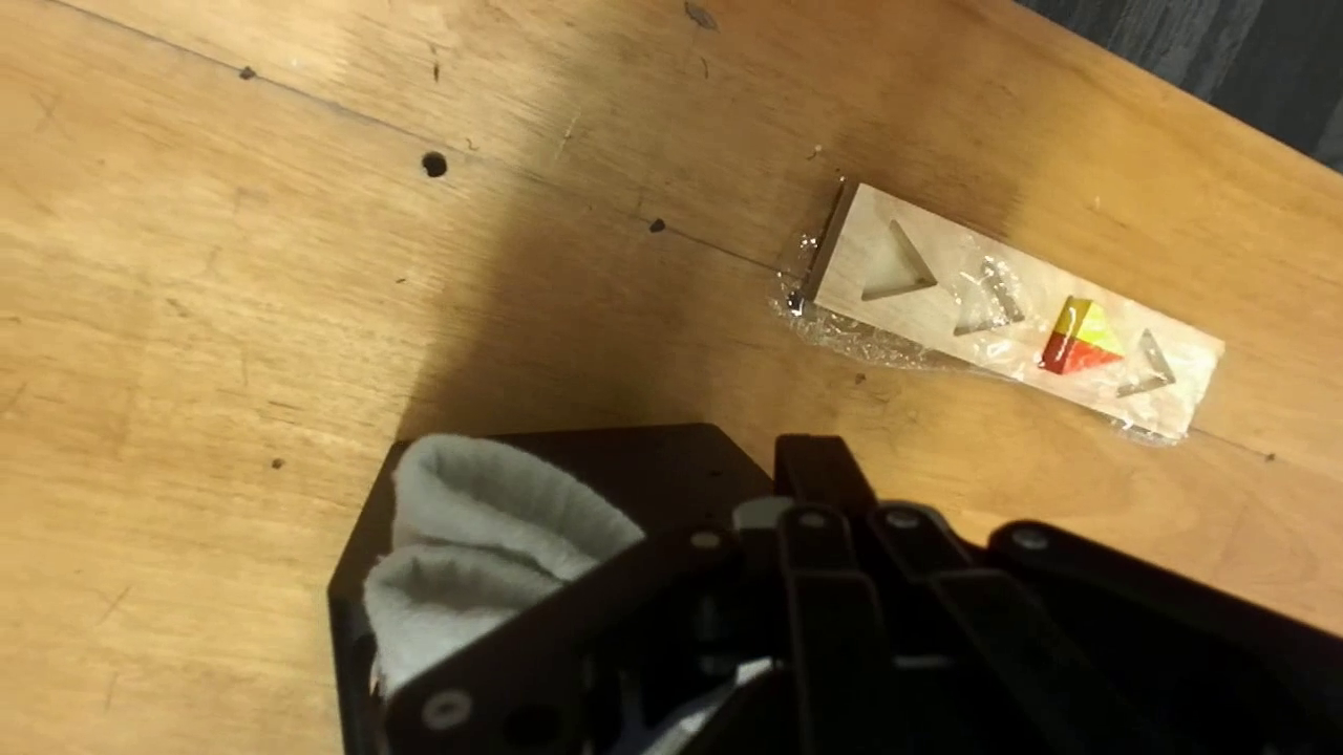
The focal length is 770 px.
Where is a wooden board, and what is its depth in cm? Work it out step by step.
Location: (916, 276)
Edge pixels: (990, 371), (1038, 259)
Span in pixels = sqrt((1038 - 990)^2 + (371 - 259)^2) = 122 px
Real span ≈ 5.3 cm
Depth = focal length * real span / span in pixels = 770 * 5.3 / 122 = 33.5 cm
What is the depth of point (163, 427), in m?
0.294
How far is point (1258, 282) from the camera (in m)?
0.391
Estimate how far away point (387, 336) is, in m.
0.305
